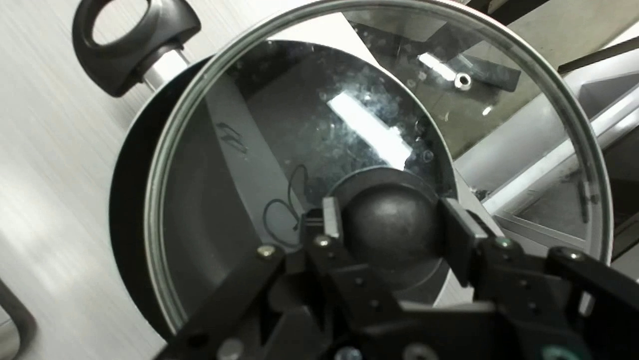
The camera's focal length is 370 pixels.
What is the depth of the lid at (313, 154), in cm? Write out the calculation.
Physical span ≈ 24.3 cm
Opposite edges: (149, 181), (581, 111)
Apparent span = √((581 - 149)² + (181 - 111)²) = 438 px
Depth = focal length × physical span / apparent span = 370 × 24.3 / 438 = 20.5 cm
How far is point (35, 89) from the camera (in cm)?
34.3
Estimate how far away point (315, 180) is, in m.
0.207
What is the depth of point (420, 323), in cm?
8.5
